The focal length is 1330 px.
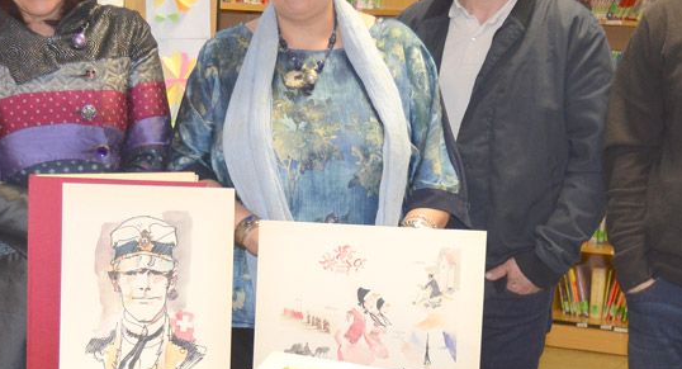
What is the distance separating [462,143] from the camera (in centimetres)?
293

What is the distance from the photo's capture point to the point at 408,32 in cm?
262

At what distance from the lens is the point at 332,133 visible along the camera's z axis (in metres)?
2.46

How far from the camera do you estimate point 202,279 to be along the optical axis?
2.13 metres

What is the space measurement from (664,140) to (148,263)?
1.24 m

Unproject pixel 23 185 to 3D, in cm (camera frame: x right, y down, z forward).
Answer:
(-60, 0, 249)

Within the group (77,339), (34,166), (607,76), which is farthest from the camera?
(607,76)

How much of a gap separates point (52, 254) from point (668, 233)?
1.30m

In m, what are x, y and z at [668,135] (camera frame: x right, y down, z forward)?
(0.68, -0.10, 2.81)

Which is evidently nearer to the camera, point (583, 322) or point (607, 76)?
point (607, 76)

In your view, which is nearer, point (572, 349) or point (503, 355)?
point (503, 355)

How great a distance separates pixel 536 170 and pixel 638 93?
27cm

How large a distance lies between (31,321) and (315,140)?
635mm

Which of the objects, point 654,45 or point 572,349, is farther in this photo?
point 572,349

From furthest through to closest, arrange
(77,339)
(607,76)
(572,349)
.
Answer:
(572,349)
(607,76)
(77,339)

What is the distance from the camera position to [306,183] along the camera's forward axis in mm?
2445

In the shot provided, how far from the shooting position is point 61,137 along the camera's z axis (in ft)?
8.21

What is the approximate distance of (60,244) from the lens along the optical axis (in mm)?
2104

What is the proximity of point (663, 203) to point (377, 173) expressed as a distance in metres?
0.67

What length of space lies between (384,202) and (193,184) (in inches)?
17.2

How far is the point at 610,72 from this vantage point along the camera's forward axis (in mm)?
2969

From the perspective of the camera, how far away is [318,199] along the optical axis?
8.05 ft

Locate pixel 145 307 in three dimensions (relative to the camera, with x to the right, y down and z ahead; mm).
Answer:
(-314, 197, 2114)
